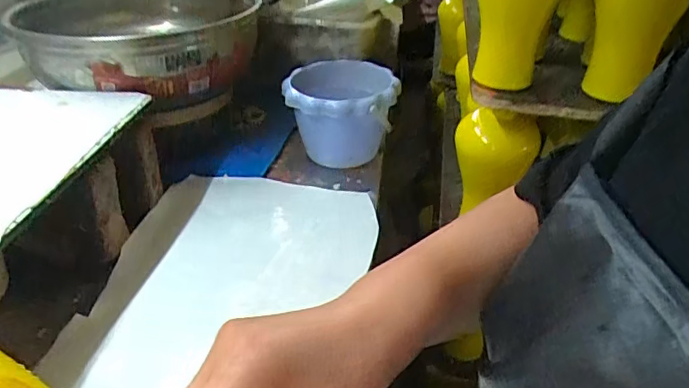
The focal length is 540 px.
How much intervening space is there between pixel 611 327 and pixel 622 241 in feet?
0.129

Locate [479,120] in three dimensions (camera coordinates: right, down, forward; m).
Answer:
(0.175, -0.096, 0.704)

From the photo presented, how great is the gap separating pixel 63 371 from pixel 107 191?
17.8cm

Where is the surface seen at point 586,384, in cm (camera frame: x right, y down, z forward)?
(10.1, 8.0, 22.8)

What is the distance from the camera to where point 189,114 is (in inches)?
31.28

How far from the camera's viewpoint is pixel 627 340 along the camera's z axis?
21.7 centimetres

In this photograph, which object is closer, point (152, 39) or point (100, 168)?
point (100, 168)

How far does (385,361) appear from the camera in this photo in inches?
10.46

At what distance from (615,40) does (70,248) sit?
2.027 feet

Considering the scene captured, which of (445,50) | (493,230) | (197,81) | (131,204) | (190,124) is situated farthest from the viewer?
(445,50)

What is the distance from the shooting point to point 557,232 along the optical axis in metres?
0.269

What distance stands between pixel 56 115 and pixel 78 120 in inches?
0.99

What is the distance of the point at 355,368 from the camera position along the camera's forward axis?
9.99 inches

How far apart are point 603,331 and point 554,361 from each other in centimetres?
3.1

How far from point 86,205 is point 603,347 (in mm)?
483

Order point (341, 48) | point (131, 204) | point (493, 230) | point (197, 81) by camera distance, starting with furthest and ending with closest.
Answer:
point (341, 48) > point (197, 81) > point (131, 204) > point (493, 230)

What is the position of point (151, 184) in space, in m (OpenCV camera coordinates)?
(-0.227, -0.011, 0.637)

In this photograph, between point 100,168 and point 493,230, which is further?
point 100,168

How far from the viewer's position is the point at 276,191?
0.726 meters

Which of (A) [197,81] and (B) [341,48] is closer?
(A) [197,81]

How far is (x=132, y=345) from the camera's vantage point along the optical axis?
54.9 cm

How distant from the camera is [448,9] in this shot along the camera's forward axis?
4.637 ft

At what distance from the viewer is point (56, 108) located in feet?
2.067
